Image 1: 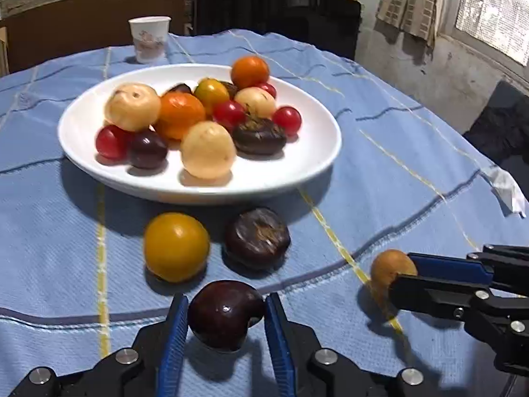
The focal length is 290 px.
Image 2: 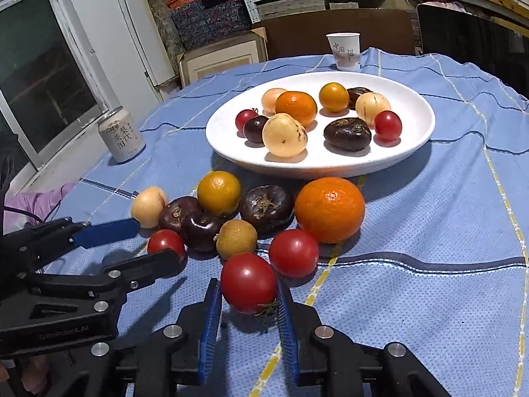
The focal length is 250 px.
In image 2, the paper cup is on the right.
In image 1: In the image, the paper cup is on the left.
